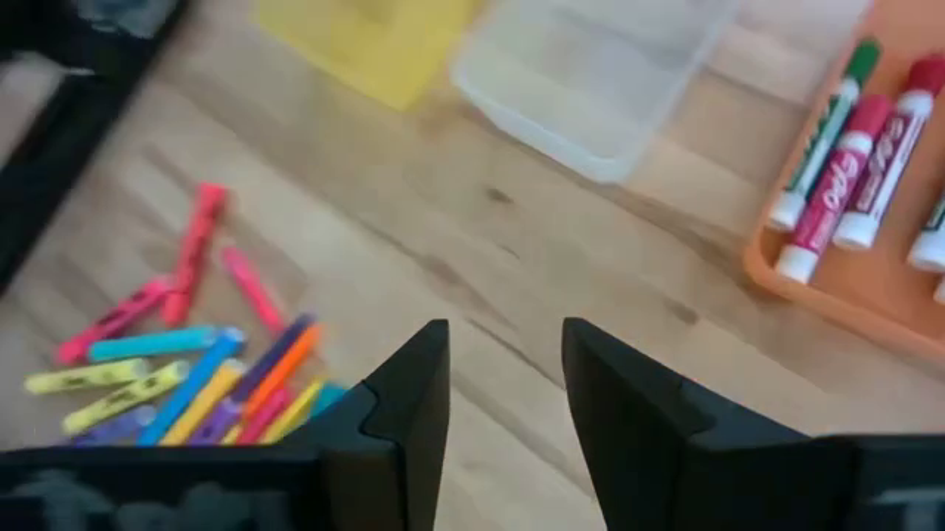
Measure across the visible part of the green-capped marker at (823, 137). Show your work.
Actual size ≈ 12.3 cm
Endpoints: (778, 229), (873, 39)
Apparent size = √((873 − 778)² + (229 − 39)²) = 212 px
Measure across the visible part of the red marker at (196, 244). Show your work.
Actual size ≈ 12.1 cm
Endpoints: (172, 325), (214, 185)
Apparent size = √((214 − 172)² + (325 − 185)²) = 146 px
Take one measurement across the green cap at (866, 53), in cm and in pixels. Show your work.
Actual size ≈ 2.5 cm
Endpoints: (854, 79), (874, 39)
Apparent size = √((874 − 854)² + (79 − 39)²) = 45 px
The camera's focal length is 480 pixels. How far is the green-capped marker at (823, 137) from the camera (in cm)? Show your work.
Distance = focal length × actual size ÷ apparent size = 480 × 12.3 ÷ 212 = 27.8 cm
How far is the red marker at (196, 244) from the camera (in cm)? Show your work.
Distance = focal length × actual size ÷ apparent size = 480 × 12.1 ÷ 146 = 39.8 cm
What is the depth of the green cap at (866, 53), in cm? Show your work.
Distance = focal length × actual size ÷ apparent size = 480 × 2.5 ÷ 45 = 26.7 cm
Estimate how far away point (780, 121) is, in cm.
30.1
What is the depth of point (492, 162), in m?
0.350
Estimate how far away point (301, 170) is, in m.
0.395
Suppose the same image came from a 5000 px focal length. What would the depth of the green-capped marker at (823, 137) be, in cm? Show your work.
Distance = focal length × actual size ÷ apparent size = 5000 × 12.3 ÷ 212 = 290.1 cm
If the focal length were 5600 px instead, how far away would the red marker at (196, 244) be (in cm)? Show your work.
Distance = focal length × actual size ÷ apparent size = 5600 × 12.1 ÷ 146 = 464.1 cm
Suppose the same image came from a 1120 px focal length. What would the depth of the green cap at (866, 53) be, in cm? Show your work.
Distance = focal length × actual size ÷ apparent size = 1120 × 2.5 ÷ 45 = 62.2 cm
